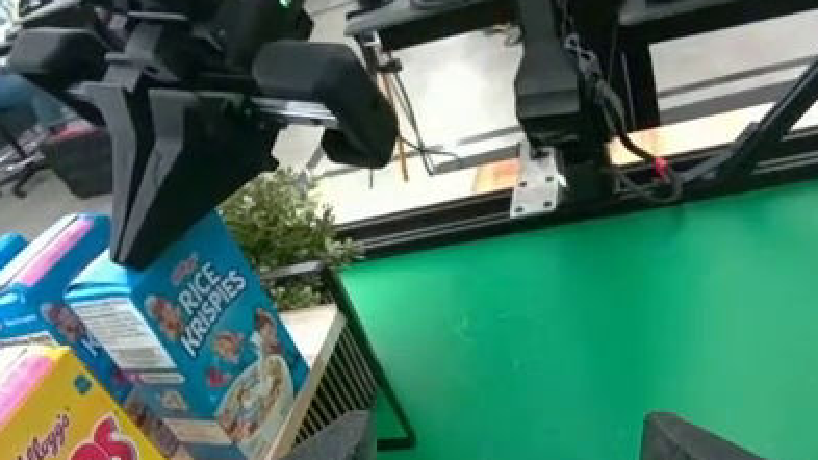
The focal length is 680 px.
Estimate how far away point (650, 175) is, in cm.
69.2
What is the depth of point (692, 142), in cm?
73.8
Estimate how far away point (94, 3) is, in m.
0.27
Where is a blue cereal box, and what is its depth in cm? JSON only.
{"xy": [182, 317], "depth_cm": 30.4}
